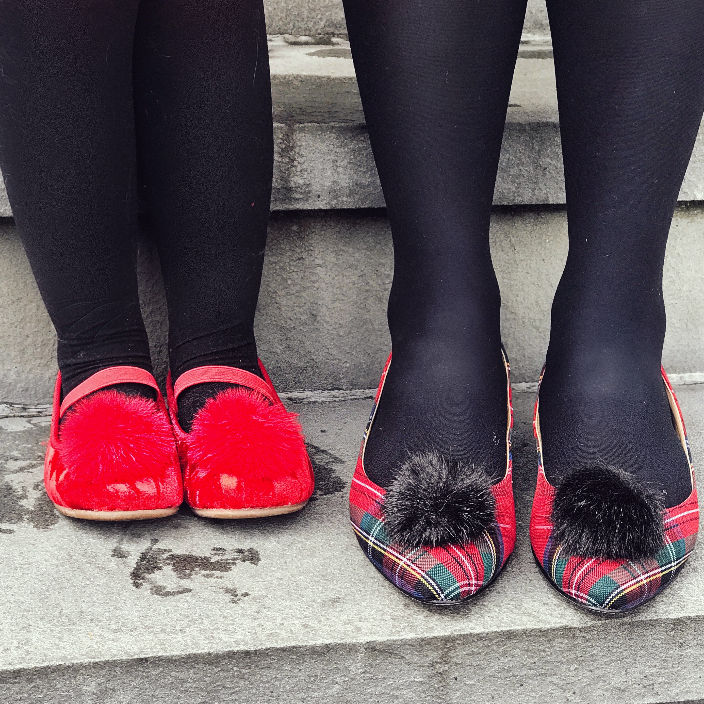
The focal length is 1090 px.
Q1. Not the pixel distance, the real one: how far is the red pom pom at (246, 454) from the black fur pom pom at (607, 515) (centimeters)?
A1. Approximately 19.8 centimetres.

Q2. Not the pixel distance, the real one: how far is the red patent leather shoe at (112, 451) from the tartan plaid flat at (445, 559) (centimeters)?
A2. Approximately 19.5 centimetres.

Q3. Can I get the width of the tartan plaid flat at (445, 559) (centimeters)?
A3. About 8.6 centimetres, judging by the image.

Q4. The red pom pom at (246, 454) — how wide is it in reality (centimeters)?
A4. Approximately 6.5 centimetres.

